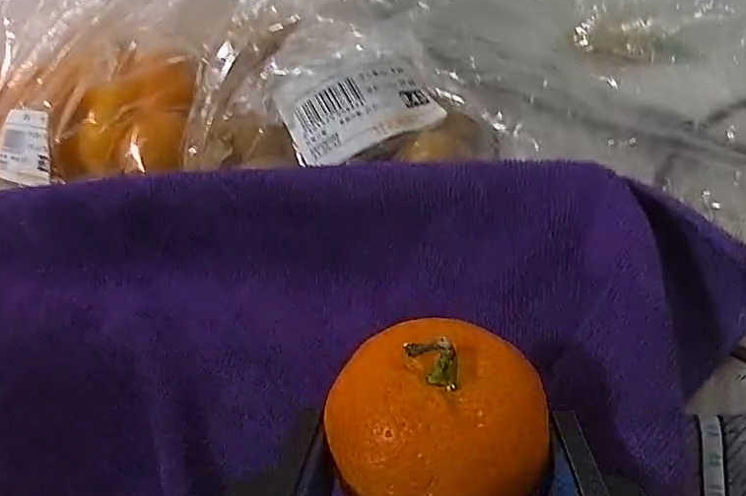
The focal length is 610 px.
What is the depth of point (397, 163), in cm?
16.8
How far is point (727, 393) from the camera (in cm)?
14.9
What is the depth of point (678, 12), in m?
0.21
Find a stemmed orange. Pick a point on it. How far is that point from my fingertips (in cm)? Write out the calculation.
Where the fingertips would meet: pixel (442, 440), depth ≈ 12.9 cm
Stemmed orange: pixel (437, 438), depth ≈ 9.6 cm
Ahead = object depth - fingertip depth = 9.6 - 12.9 = -3.3 cm
Right of the fingertips ≈ -0.1 cm
Down from the fingertips ≈ -1.0 cm
Distance = sqrt(ahead^2 + right^2 + down^2) = sqrt((-3.3)^2 + (-0.1)^2 + (-1.0)^2) = 3.4 cm
